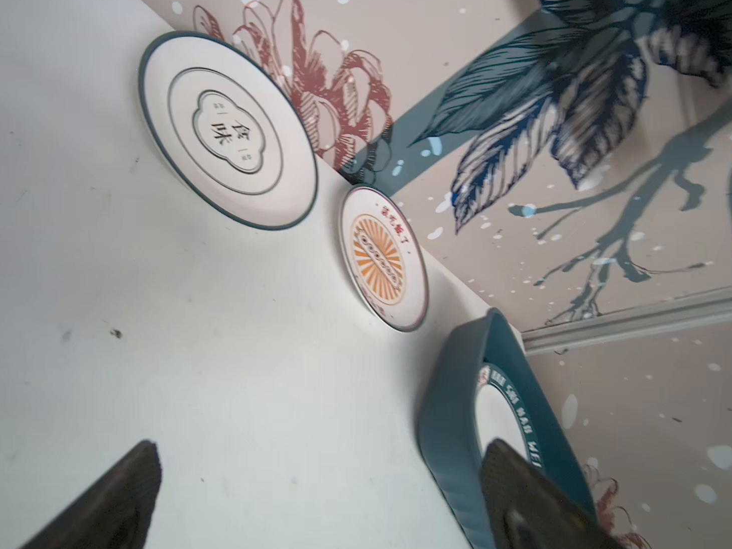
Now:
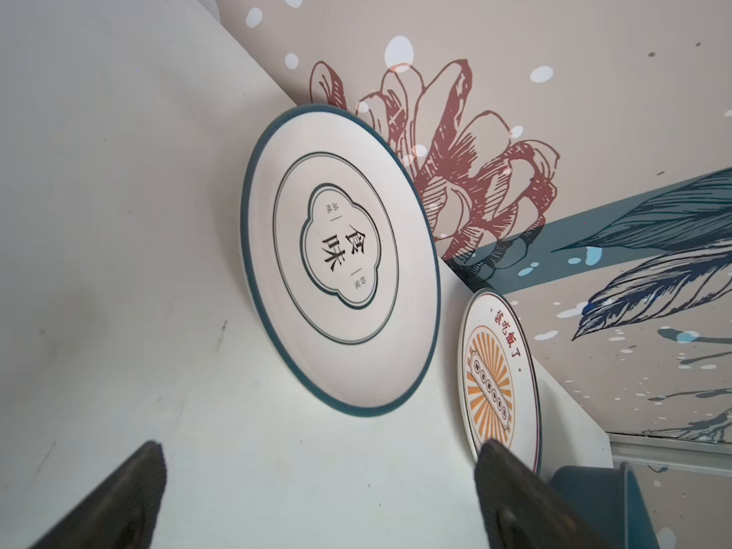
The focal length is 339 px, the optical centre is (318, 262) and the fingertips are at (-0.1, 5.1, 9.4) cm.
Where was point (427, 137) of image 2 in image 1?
[288, 58]
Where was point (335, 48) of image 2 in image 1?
out of view
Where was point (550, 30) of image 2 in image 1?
out of view
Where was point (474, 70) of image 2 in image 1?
out of view
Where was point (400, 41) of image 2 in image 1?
out of view
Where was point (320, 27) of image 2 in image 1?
out of view
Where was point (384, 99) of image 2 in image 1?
[249, 31]
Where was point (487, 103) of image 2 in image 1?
[318, 24]
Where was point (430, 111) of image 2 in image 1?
[283, 36]
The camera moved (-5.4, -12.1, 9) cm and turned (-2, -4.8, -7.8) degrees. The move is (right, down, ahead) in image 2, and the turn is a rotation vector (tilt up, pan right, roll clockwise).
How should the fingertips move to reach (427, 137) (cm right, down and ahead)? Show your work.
Match in image 1: (288, 58)
Lens distortion: small, but non-square pixels can throw off triangulation
Depth by eye ≈ 24.5 cm
Right of the camera ≈ 7.9 cm
Down from the camera ≈ -8.5 cm
Offset = (right, down, depth) − fingertips = (7.9, -8.5, 24.5) − (-0.1, 5.1, 9.4) = (8.0, -13.6, 15.1) cm
Between the fingers? no
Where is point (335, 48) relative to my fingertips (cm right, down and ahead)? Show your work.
Match in image 1: out of view, so can't triangulate
Depth by eye ≈ 20.9 cm
Right of the camera ≈ 1.0 cm
Down from the camera ≈ -12.3 cm
Offset = (right, down, depth) − fingertips = (1.0, -12.3, 20.9) − (-0.1, 5.1, 9.4) = (1.1, -17.4, 11.5) cm
Between the fingers? no
